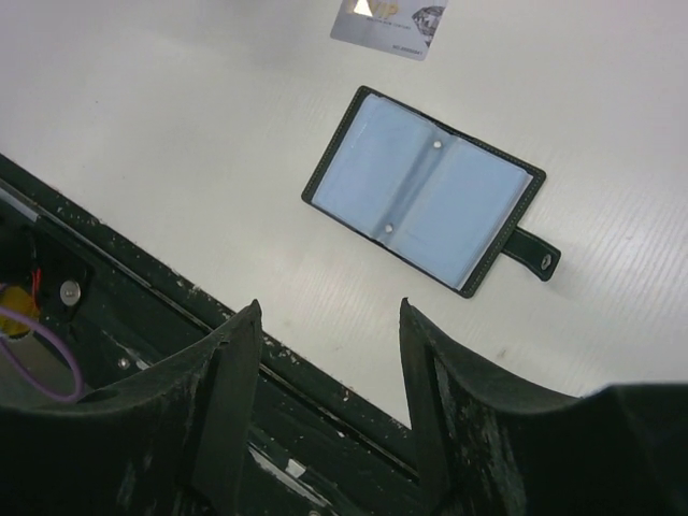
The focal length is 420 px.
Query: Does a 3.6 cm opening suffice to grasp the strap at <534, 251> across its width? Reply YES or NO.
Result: YES
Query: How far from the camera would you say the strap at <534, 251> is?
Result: 28.3 cm
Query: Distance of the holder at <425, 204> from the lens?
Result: 31.3 cm
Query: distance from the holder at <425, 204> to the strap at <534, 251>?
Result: 8.2 cm
